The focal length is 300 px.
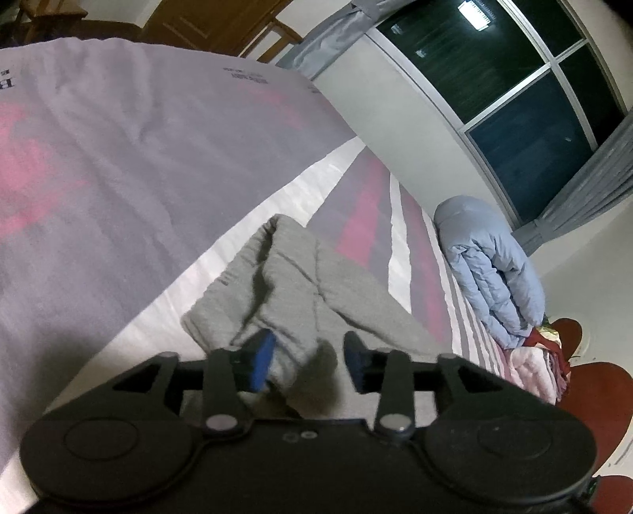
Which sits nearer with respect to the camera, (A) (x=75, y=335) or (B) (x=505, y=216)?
(A) (x=75, y=335)

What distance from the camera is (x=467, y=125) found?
51.80 inches

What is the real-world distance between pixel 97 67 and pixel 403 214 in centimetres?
72.5

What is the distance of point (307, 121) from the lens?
22.62 inches

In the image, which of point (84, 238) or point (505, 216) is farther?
point (505, 216)

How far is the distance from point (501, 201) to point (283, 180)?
169.2 centimetres

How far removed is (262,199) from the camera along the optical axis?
0.906 ft

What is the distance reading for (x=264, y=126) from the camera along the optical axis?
0.386 m

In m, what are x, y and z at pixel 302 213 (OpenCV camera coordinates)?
(-0.008, -0.062, 0.319)

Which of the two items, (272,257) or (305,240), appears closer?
(272,257)

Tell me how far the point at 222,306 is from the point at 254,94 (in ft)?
1.381

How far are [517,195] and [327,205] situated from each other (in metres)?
1.702

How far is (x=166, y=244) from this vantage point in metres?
0.166

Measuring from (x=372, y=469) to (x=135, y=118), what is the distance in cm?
27.8

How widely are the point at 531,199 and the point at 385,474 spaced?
2.032 metres

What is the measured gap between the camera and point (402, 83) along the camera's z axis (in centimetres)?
124.6

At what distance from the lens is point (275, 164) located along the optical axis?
0.341m

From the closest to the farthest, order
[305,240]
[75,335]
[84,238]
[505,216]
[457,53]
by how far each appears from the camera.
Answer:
1. [75,335]
2. [84,238]
3. [305,240]
4. [457,53]
5. [505,216]

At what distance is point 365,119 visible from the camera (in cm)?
137.4

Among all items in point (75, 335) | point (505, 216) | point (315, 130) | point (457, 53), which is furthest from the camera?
point (505, 216)

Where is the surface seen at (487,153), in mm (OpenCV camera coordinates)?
(1026, -675, 1378)

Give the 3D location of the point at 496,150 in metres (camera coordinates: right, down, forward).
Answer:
(1.084, -0.697, 1.353)

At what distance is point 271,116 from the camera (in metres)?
0.428
